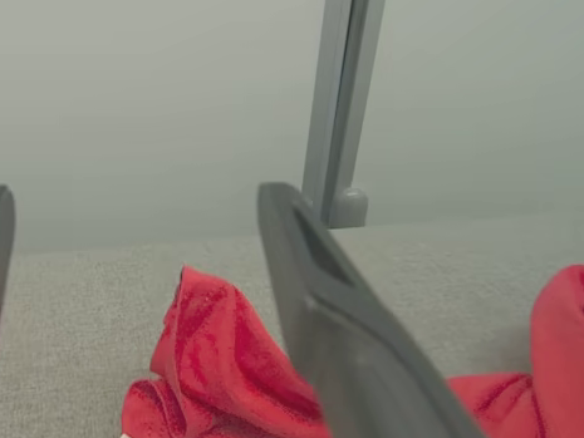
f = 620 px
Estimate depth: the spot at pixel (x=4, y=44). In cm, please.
53.2cm
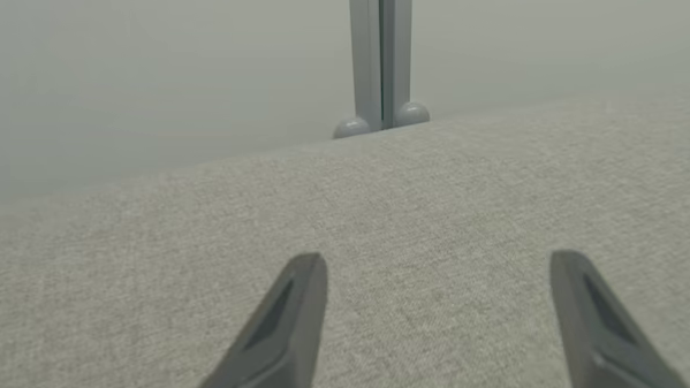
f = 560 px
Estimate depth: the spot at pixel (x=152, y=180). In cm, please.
26.8cm
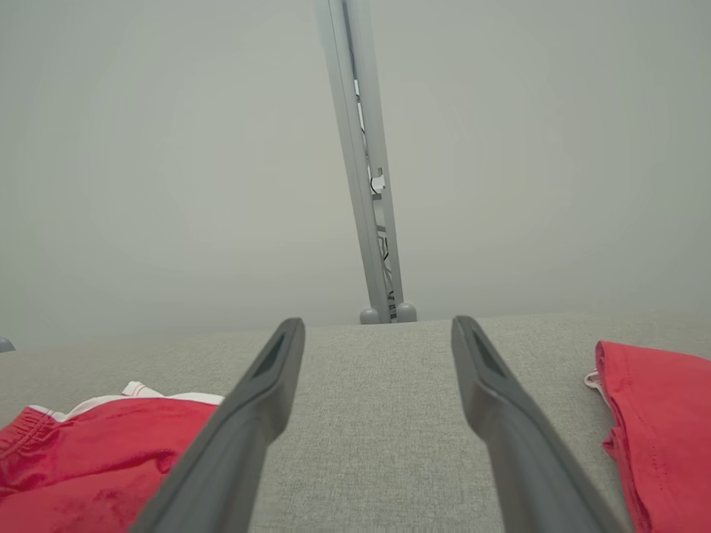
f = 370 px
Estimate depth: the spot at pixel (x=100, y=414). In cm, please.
26.8cm
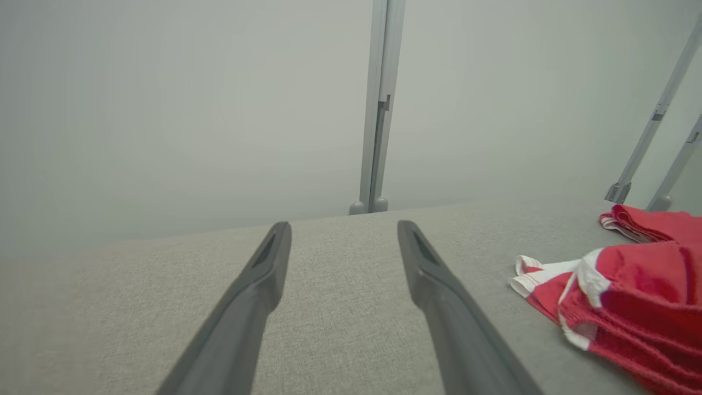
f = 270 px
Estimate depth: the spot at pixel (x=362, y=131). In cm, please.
63.3cm
